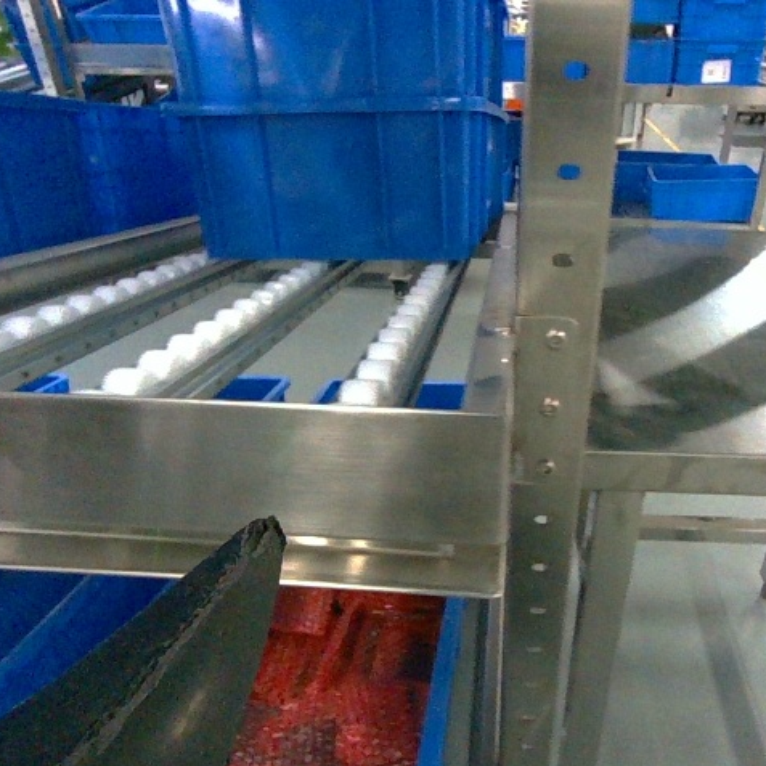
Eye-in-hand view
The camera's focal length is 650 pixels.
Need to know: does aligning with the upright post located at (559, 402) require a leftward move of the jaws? no
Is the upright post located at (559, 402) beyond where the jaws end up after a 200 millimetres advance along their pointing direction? yes
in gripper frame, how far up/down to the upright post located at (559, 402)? 138 millimetres down
